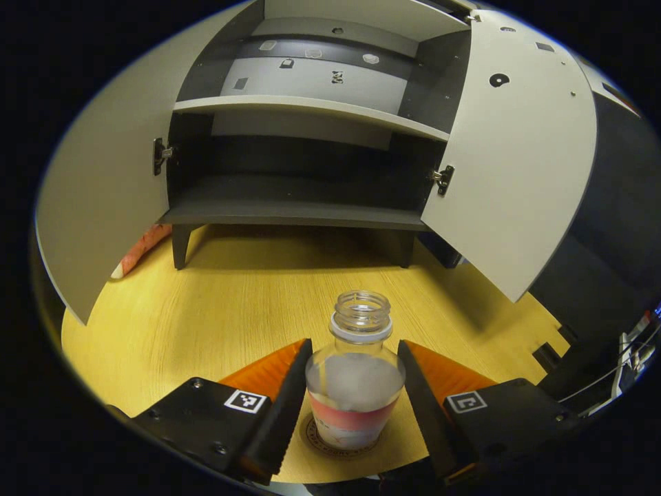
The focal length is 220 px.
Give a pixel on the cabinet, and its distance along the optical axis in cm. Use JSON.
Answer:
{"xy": [303, 207], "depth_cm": 32.2}

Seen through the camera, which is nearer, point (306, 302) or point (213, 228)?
point (306, 302)

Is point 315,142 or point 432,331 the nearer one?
point 432,331

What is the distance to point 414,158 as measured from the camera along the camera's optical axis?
0.391m

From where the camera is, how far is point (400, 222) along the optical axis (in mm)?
325

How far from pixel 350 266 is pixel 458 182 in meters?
0.238

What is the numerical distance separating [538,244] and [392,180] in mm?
373

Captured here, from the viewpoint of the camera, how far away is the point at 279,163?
0.480 meters

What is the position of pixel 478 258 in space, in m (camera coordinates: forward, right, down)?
(0.236, 0.189, 0.015)

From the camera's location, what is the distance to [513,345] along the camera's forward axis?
23.9 cm

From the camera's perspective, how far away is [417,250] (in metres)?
0.459

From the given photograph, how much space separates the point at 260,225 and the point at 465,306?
44.6 cm

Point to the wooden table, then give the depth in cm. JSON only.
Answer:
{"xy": [227, 310], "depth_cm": 26.6}

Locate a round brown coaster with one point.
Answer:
[323,444]

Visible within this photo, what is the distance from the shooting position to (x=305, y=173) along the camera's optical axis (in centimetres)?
50.0

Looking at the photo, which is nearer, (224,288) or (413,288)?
(224,288)

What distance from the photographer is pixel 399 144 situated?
450 mm

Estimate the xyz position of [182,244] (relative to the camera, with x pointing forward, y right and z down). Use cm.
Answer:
(30.3, -24.4, -0.7)

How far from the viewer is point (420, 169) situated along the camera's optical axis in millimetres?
370

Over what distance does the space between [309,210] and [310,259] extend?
0.364 feet
